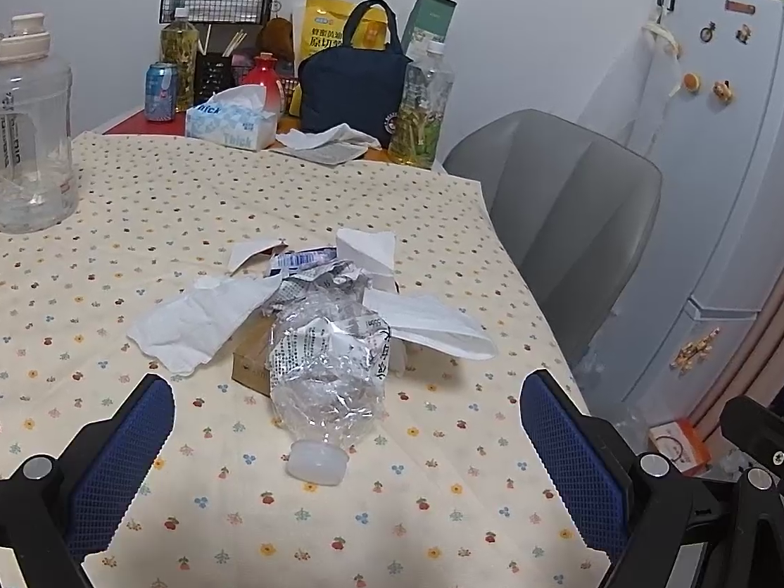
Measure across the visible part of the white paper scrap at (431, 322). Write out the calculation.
Physical size ≈ 8.8 cm
Edge pixels: (364, 301), (492, 341)
Size in the image = √((492 - 364)² + (341 - 301)²) = 134 px
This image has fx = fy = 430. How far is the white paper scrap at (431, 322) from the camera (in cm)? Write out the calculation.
Distance = focal length · physical size / size in the image = 430 · 8.8 / 134 = 28.2 cm
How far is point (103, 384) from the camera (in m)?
0.246
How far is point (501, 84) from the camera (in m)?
1.092
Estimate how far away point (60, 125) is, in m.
0.371
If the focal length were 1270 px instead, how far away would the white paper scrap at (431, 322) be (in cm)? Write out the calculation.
Distance = focal length · physical size / size in the image = 1270 · 8.8 / 134 = 83.4 cm
